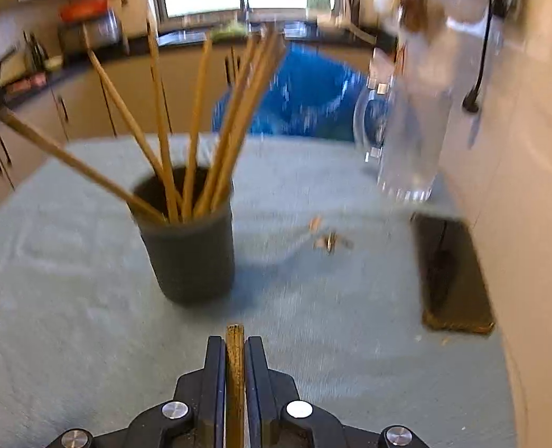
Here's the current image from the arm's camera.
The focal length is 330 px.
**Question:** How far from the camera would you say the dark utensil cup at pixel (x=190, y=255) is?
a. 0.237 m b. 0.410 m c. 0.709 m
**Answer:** a.

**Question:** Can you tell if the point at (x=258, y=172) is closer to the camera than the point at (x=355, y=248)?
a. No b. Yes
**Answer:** a.

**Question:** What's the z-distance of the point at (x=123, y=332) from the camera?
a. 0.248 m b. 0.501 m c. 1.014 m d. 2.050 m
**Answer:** a.

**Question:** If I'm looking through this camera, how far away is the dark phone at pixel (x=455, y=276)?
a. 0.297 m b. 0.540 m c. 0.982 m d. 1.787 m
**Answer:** a.

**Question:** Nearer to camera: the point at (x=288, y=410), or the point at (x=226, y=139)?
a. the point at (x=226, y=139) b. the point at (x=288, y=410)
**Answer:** b.

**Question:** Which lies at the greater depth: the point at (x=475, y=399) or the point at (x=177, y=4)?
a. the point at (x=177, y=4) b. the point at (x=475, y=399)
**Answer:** a.

